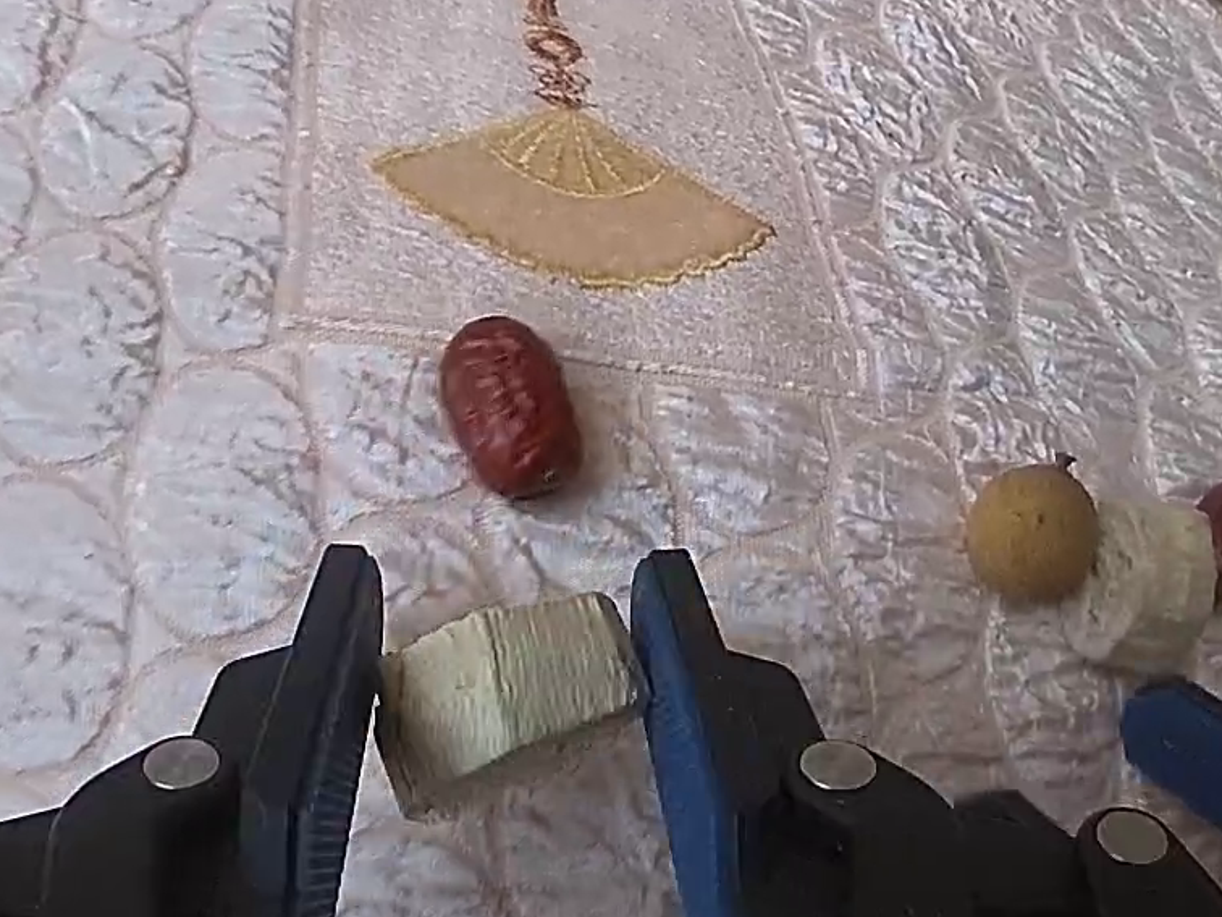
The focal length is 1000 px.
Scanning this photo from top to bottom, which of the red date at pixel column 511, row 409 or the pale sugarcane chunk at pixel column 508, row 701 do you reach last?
the pale sugarcane chunk
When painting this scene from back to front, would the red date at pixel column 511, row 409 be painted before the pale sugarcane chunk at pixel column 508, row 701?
yes
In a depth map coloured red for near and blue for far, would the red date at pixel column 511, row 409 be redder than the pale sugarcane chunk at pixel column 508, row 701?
no
